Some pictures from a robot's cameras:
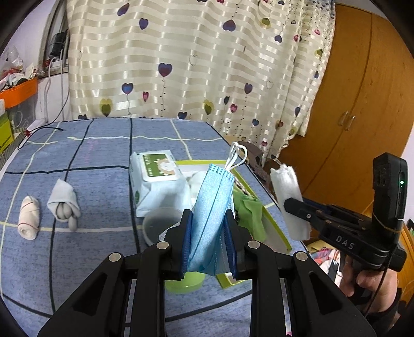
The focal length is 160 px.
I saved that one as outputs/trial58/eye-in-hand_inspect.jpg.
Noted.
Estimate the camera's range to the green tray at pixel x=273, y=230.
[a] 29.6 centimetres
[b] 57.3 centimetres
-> a
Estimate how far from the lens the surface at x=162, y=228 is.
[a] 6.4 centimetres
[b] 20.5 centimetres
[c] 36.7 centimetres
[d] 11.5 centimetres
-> b
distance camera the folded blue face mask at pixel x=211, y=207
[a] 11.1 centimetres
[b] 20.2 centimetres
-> a
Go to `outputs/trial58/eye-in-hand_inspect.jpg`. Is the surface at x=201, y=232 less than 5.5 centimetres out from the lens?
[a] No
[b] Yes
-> a
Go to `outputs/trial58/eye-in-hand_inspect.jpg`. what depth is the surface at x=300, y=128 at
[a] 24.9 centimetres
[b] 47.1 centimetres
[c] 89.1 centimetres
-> c
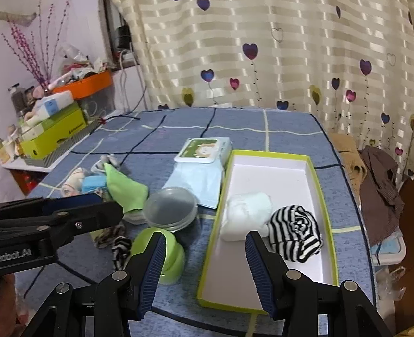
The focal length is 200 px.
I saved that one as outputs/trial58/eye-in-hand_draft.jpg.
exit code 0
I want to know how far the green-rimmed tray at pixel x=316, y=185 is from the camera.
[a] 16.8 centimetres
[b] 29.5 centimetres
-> b
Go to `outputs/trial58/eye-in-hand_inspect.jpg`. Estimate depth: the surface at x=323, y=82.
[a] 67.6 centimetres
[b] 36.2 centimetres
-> a
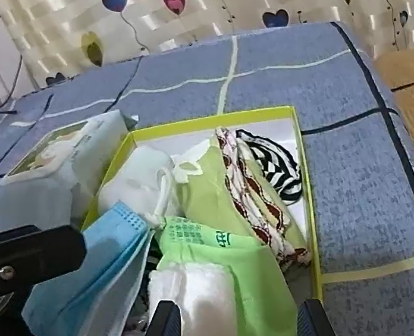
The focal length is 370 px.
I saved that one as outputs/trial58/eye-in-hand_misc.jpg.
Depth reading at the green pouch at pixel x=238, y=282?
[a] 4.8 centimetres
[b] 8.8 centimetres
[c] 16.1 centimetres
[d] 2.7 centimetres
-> c
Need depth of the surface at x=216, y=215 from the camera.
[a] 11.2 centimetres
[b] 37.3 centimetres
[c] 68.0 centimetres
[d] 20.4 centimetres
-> d
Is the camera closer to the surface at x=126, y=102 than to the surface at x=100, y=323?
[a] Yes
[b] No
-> b
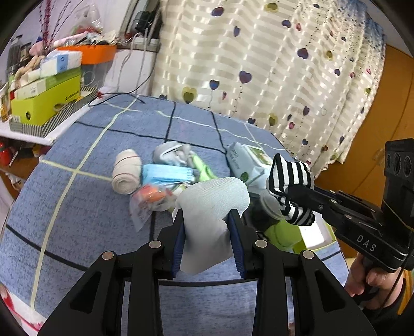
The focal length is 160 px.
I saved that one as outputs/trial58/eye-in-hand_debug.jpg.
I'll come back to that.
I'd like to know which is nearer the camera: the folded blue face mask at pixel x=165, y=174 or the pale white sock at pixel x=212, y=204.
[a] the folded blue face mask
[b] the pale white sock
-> b
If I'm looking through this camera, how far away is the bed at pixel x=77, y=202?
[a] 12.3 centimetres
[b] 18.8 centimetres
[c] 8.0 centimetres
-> b
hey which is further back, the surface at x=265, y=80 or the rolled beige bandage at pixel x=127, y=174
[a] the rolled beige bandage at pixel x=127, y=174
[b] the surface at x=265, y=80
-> b
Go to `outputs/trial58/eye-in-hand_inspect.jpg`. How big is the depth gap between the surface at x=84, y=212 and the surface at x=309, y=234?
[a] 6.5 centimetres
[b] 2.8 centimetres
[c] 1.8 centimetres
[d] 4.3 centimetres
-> a
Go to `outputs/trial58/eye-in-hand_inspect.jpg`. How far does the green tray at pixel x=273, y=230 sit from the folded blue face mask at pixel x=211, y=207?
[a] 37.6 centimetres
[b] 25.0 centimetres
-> b
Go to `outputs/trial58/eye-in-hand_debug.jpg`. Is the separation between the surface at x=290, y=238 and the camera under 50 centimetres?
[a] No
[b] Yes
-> b
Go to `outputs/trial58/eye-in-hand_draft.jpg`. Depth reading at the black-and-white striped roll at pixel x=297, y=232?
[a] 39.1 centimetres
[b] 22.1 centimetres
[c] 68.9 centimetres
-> b
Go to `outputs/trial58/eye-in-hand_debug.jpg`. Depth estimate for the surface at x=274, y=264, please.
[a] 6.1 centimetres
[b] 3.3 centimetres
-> a
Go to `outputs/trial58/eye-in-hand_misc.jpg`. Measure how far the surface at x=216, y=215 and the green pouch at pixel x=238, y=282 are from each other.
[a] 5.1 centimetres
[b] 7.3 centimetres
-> a
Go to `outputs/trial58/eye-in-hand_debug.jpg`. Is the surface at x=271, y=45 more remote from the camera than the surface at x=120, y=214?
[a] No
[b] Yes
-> b
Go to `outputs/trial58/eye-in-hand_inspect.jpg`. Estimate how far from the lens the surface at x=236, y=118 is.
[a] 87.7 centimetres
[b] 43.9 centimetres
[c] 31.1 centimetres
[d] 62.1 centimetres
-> a
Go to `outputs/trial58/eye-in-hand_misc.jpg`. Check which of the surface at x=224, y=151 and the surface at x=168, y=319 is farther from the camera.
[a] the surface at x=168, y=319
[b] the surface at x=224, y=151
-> b
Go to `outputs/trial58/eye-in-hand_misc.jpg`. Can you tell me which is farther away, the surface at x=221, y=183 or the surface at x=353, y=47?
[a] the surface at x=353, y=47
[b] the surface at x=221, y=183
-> a
